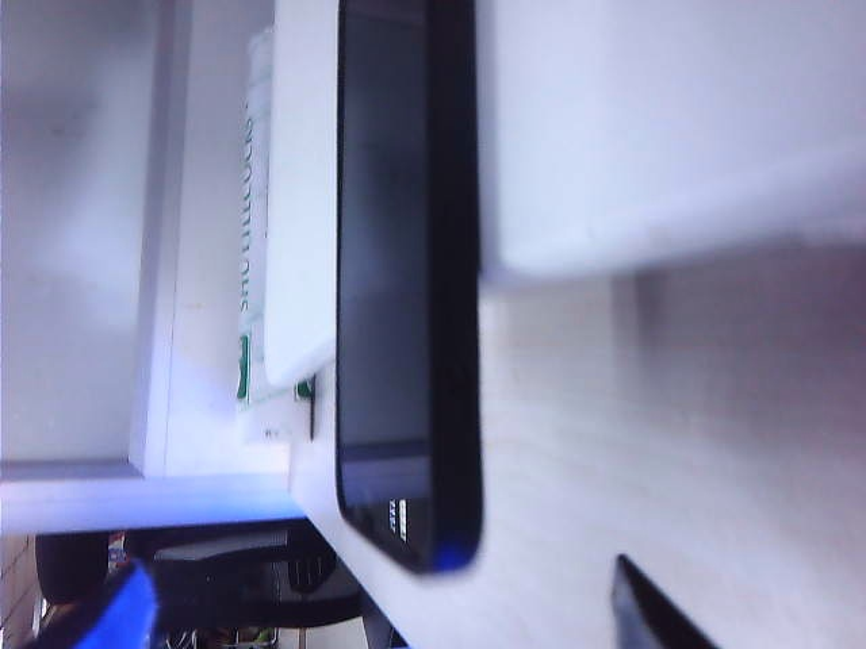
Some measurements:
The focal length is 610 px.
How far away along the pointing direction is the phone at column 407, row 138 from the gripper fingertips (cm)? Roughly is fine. 7
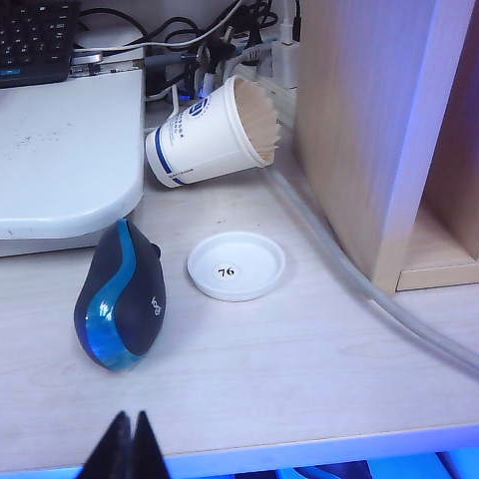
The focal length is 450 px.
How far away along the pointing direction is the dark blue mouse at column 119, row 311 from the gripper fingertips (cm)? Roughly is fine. 12
